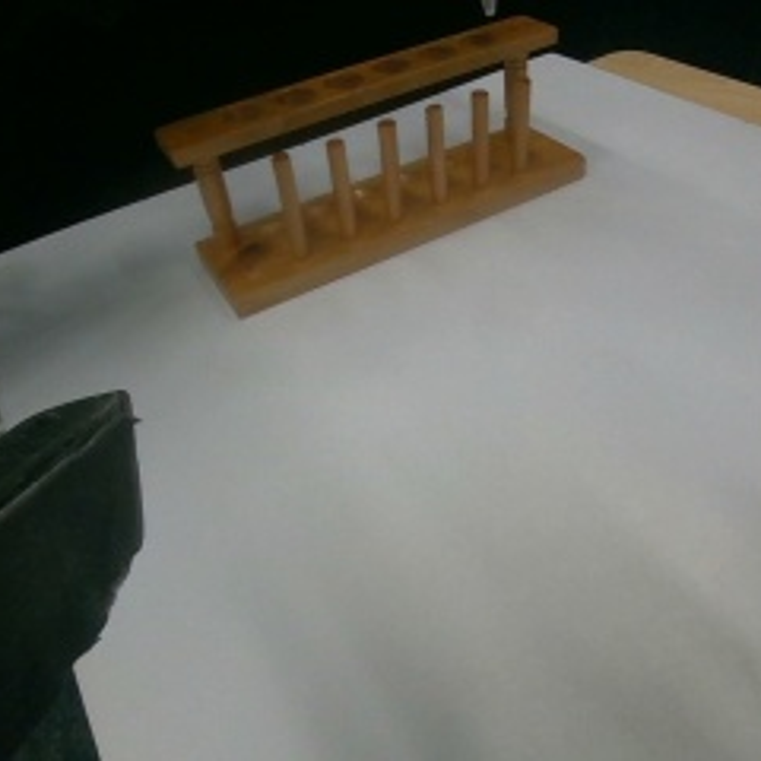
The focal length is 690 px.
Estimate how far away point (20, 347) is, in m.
0.372
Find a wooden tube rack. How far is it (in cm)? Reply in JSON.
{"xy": [277, 255], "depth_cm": 38.7}
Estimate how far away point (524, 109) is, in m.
0.418
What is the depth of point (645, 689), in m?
0.214
